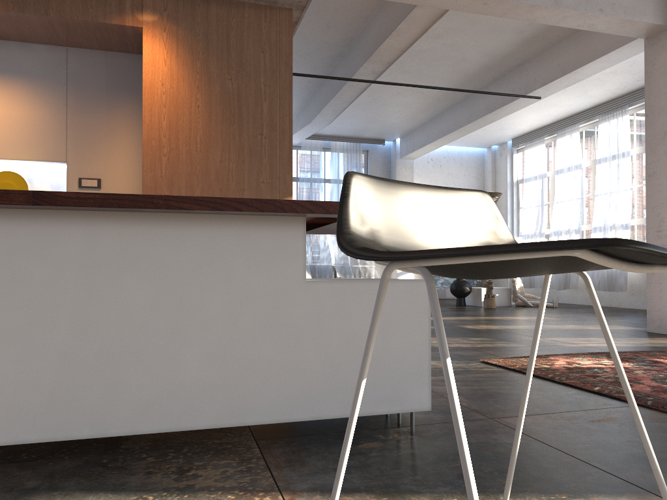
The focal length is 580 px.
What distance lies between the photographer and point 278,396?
223cm

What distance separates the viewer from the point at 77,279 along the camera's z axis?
2.03m

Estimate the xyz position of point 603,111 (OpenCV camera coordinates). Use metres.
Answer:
(4.78, -2.96, 11.24)

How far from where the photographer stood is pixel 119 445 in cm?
231

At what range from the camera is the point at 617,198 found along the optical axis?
1092 centimetres

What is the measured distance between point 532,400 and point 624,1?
4.95 meters

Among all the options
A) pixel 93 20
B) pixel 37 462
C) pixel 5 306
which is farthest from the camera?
pixel 93 20

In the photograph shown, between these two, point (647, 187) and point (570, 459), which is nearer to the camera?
point (570, 459)

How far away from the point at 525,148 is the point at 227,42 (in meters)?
10.8

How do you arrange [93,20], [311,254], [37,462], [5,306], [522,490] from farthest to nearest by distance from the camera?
1. [311,254]
2. [93,20]
3. [37,462]
4. [5,306]
5. [522,490]

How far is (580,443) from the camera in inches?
91.5

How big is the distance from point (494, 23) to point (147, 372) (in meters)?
7.03

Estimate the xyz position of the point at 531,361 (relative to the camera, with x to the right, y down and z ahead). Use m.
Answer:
(0.28, 0.16, 0.92)

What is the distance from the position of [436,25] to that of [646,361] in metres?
5.26

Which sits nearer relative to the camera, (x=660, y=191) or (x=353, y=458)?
(x=353, y=458)

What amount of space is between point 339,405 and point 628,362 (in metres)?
2.86

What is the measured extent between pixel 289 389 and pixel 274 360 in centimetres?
13

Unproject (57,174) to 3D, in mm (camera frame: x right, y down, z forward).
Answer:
(-2409, -709, 4624)

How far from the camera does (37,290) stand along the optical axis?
6.52 ft

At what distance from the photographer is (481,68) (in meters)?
9.26

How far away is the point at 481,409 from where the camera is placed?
2889 millimetres

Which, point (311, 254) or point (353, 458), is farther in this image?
point (311, 254)

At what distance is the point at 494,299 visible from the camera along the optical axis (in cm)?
1088
